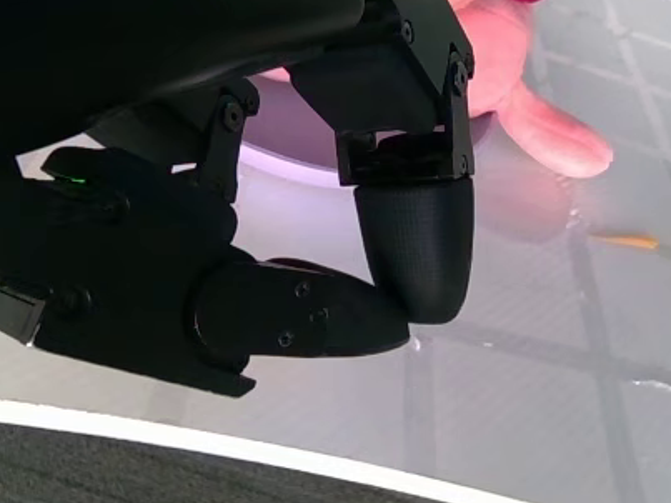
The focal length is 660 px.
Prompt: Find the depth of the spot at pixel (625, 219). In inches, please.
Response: roughly 14.5 inches

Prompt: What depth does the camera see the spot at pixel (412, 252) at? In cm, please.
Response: roughly 13.5 centimeters

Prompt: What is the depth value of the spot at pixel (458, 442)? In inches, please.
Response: roughly 9.7 inches

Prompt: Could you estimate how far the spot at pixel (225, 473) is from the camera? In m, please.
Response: roughly 0.951 meters

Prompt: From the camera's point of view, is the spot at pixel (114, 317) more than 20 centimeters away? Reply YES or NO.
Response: NO

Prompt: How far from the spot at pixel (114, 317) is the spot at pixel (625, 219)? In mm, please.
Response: roughly 338 millimeters

